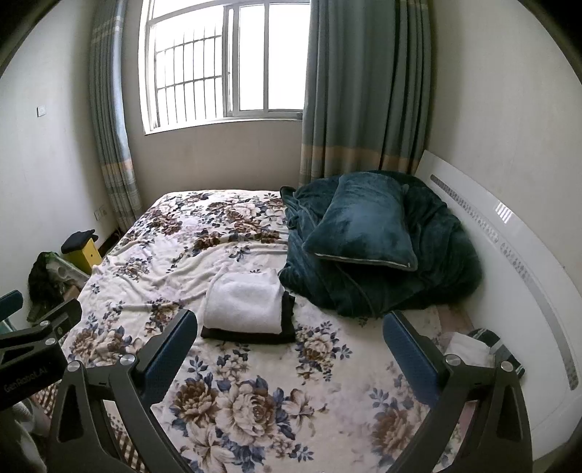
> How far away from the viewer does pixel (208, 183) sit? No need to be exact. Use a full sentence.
Pixel (208, 183) sits 1.9 m from the camera.
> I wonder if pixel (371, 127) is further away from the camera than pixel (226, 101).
no
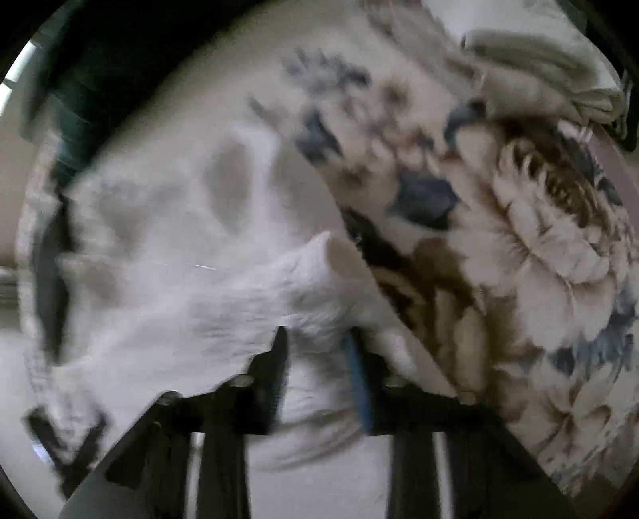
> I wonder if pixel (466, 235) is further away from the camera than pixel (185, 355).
no
